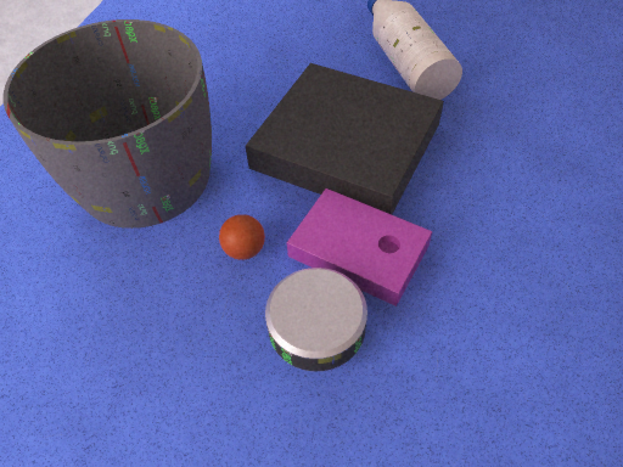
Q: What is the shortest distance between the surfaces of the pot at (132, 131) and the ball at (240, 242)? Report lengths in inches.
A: approximately 2.1 in
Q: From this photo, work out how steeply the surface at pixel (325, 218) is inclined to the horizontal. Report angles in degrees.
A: approximately 0 deg
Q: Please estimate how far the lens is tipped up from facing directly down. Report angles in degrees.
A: approximately 36 deg
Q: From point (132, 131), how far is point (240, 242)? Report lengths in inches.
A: approximately 8.9 in
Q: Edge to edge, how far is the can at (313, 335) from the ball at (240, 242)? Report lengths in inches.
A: approximately 1.8 in
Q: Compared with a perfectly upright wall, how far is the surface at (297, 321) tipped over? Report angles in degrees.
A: approximately 90 deg
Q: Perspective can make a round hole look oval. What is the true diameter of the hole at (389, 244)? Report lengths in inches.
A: approximately 0.8 in
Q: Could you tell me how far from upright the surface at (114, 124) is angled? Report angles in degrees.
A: approximately 13 deg
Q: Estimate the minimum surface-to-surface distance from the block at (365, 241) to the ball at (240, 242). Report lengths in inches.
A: approximately 0.9 in
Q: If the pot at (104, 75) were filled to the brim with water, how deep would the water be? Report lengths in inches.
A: approximately 4.9 in
